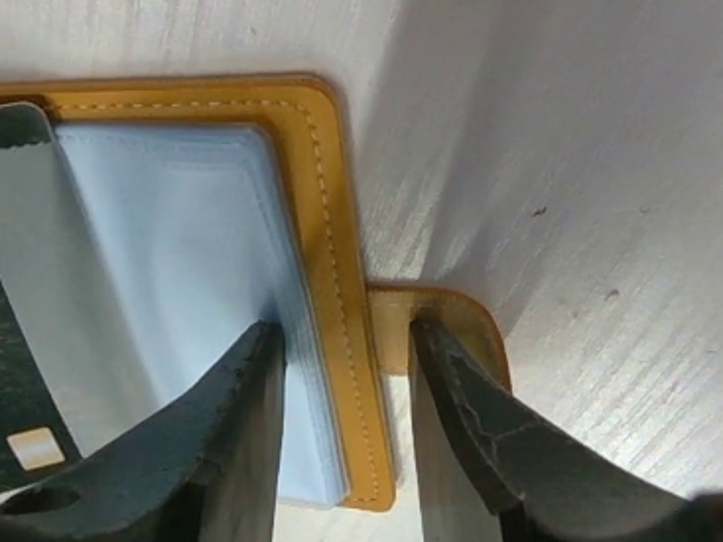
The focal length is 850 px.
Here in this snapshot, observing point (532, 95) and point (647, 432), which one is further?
point (647, 432)

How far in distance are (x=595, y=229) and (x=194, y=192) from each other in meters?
0.064

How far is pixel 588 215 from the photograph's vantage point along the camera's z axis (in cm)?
13.1

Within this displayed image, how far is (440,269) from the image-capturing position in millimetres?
143

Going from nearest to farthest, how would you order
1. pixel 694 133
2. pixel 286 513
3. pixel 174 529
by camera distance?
1. pixel 174 529
2. pixel 694 133
3. pixel 286 513

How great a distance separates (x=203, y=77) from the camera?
12.6cm

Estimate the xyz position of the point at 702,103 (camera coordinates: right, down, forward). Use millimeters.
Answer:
(47, -23, 116)

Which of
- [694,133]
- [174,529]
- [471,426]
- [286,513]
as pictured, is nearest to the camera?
[174,529]

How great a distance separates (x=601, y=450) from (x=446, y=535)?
0.281 feet

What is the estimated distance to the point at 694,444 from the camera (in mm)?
162

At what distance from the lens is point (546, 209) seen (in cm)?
13.2

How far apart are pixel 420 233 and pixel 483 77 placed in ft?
0.098

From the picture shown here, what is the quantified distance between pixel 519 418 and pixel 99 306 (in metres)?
0.089

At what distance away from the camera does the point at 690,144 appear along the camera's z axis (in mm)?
120

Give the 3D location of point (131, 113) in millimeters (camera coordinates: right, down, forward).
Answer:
(-36, -25, 131)

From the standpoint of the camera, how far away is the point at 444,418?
0.321ft

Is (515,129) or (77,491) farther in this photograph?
(515,129)

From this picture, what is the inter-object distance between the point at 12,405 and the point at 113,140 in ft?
0.224

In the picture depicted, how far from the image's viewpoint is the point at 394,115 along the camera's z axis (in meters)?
0.125

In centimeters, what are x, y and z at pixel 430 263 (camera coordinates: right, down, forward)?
(1.2, -0.1, 14.2)

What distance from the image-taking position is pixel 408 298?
148 mm

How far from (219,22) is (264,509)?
0.068 meters

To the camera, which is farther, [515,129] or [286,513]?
[286,513]
